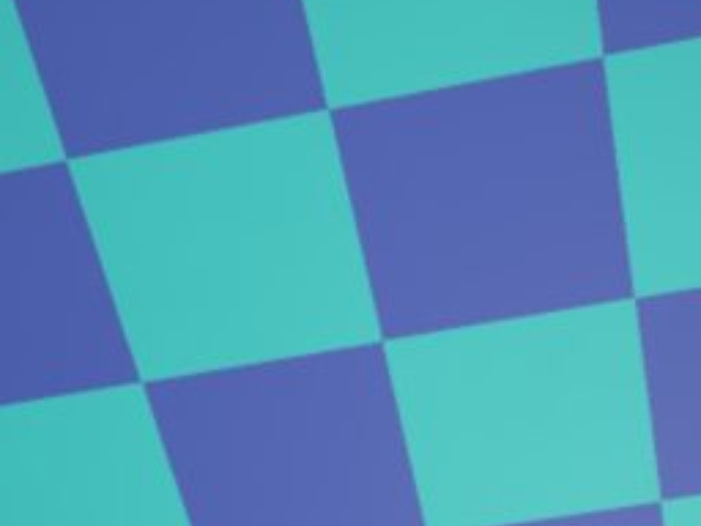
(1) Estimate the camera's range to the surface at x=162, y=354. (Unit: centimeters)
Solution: 22.4 centimeters
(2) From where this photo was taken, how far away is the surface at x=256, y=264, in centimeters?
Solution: 21.5 centimeters
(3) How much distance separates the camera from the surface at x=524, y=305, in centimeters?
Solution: 21.7 centimeters
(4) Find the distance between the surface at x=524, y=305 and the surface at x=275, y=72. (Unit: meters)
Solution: 0.066 meters
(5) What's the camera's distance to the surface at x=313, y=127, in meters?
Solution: 0.201 meters
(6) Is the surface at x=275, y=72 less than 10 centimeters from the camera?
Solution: Nope
